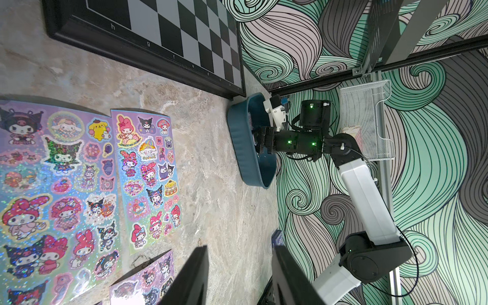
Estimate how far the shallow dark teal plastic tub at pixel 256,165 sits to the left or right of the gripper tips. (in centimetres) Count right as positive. 4.1
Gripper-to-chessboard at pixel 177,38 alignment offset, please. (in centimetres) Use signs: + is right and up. [-9.5, 11.9]
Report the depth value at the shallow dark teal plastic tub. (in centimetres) 44.1
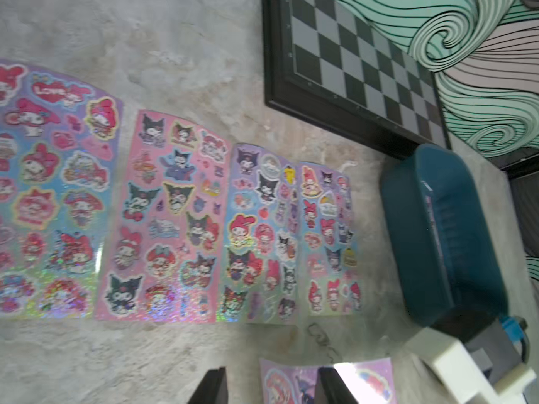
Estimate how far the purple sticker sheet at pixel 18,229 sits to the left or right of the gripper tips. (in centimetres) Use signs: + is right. -16.8
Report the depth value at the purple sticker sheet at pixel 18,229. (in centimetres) 17.1
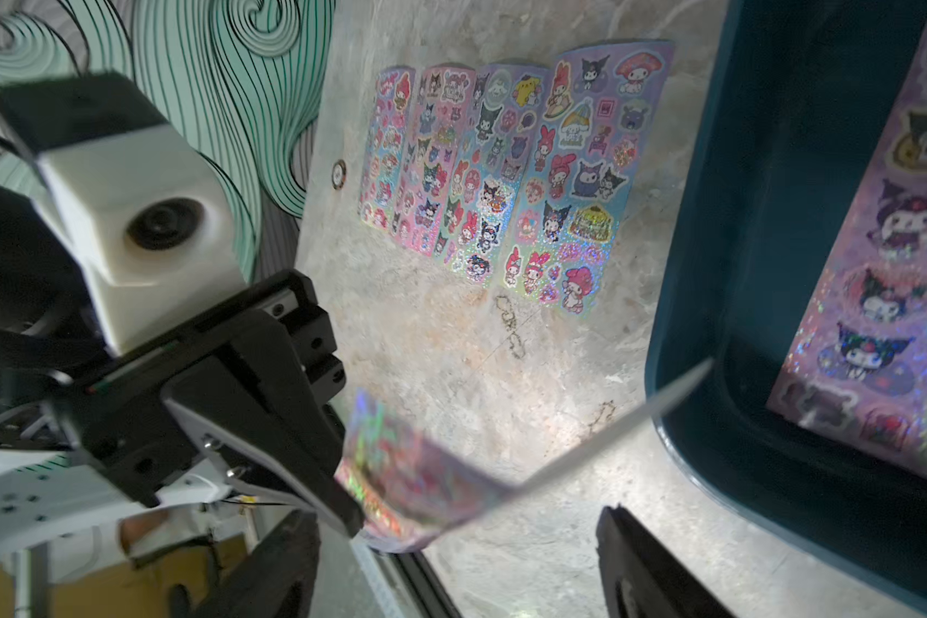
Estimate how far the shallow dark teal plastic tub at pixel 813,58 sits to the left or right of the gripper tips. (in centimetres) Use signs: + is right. 17.1
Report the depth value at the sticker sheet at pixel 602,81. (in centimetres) 24.6
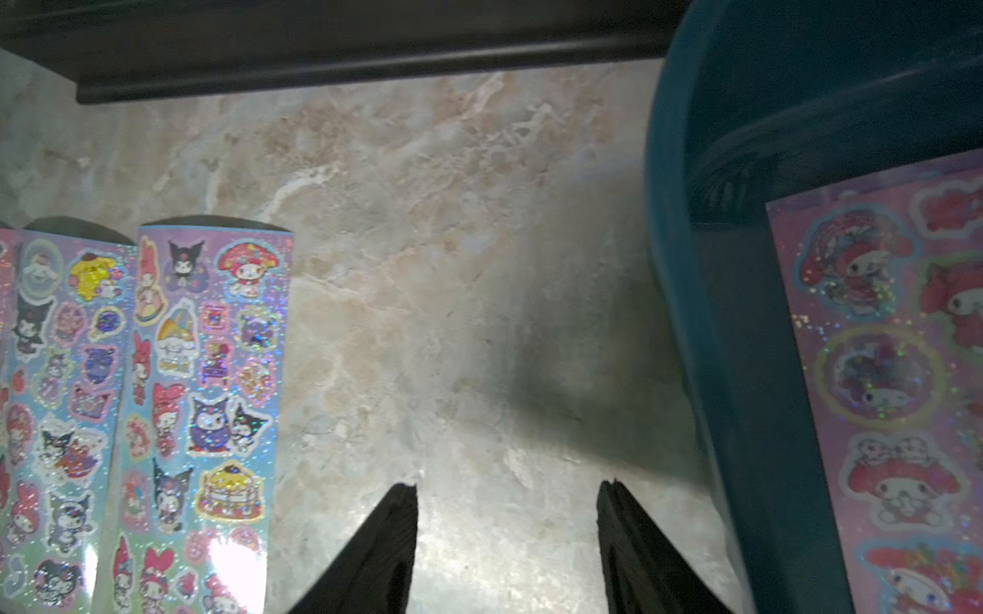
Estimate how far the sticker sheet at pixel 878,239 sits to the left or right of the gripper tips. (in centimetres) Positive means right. 11.2
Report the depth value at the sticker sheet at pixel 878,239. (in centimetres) 10.2
